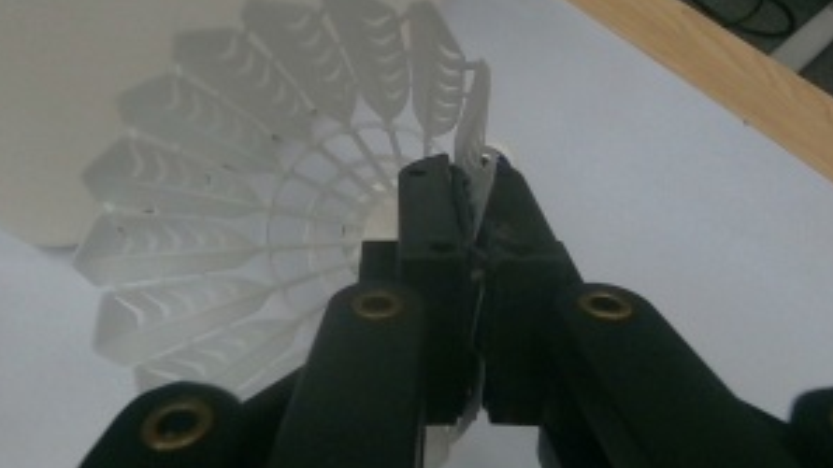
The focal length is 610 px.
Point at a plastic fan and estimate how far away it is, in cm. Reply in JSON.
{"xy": [301, 99], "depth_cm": 16.8}
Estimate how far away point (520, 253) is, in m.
0.08
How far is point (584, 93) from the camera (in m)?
0.34
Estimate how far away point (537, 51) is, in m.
0.36
